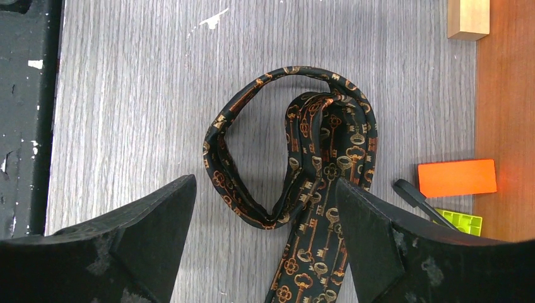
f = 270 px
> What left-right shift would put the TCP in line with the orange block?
right 137 millimeters
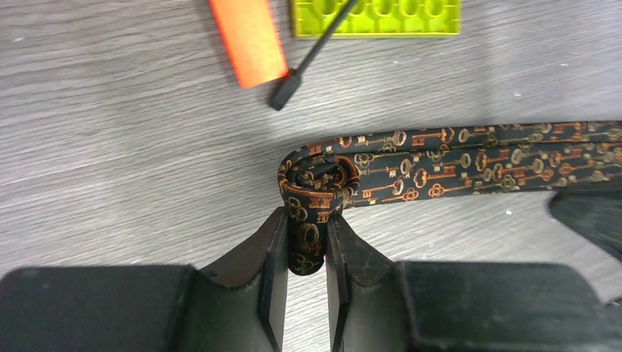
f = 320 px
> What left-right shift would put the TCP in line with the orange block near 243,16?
left 28 millimeters
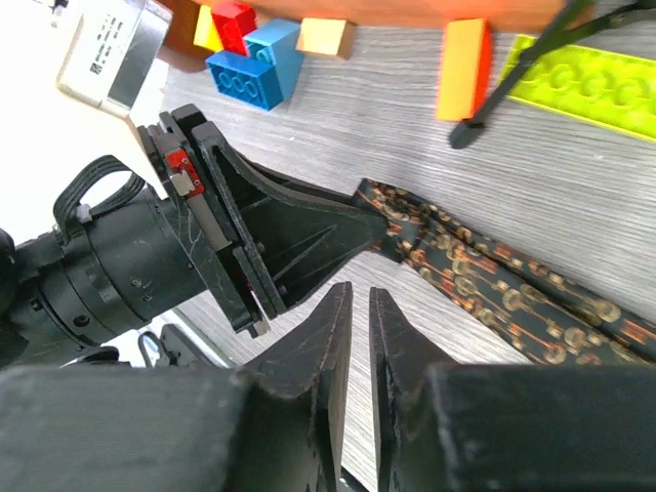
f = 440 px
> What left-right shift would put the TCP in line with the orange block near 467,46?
right 59 millimeters
